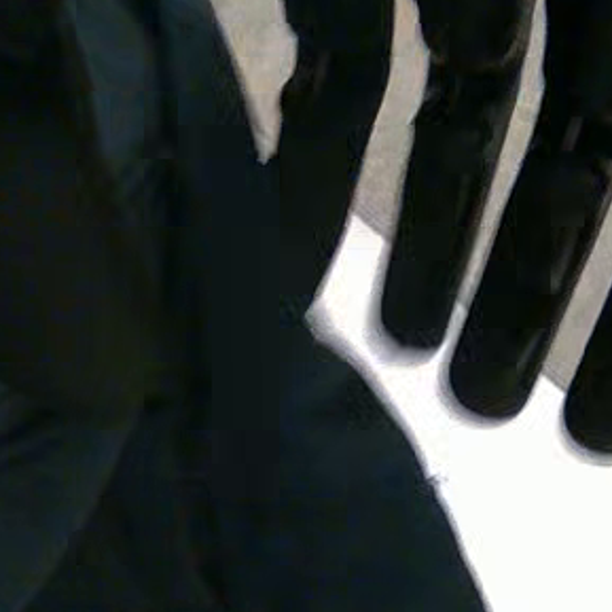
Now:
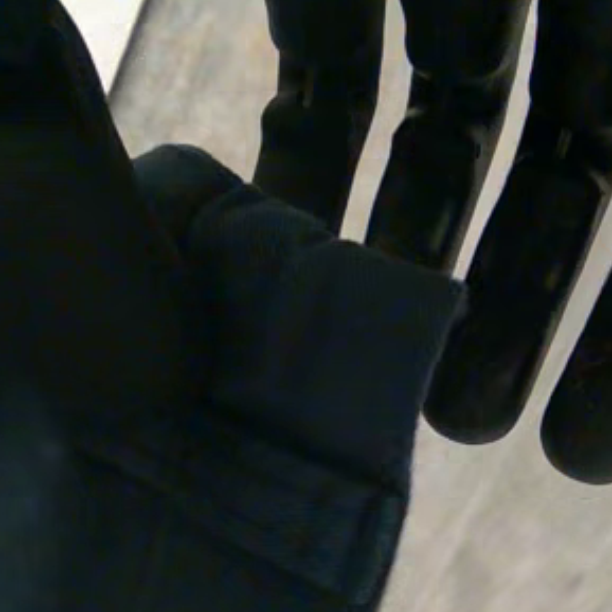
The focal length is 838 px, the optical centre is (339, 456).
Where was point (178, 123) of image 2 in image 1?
out of view
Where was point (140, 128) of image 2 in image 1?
out of view
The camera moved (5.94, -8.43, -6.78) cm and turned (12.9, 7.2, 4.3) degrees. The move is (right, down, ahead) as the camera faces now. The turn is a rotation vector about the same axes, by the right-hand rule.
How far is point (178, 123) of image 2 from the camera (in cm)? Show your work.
Match in image 1: out of view, so can't triangulate
Estimated depth ≈ 84.5 cm
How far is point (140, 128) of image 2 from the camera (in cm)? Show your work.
Match in image 1: out of view, so can't triangulate
Estimated depth ≈ 87.9 cm
